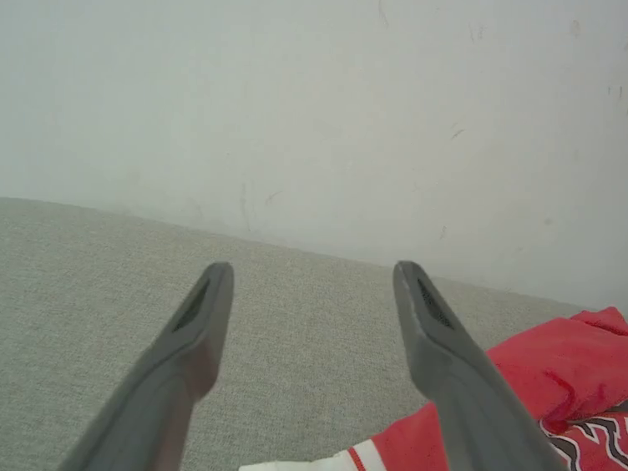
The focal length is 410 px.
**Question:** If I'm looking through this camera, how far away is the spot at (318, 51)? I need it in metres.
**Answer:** The depth is 0.44 m.

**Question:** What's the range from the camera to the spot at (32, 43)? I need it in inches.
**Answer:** Somewhere near 18 in.

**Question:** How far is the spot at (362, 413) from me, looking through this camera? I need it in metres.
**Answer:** Approximately 0.24 m.

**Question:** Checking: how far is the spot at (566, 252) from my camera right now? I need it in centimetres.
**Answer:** Close to 54 cm.

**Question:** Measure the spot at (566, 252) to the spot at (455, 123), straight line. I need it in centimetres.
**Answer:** I'd say 24 cm.

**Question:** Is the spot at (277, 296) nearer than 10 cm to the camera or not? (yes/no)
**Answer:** No.

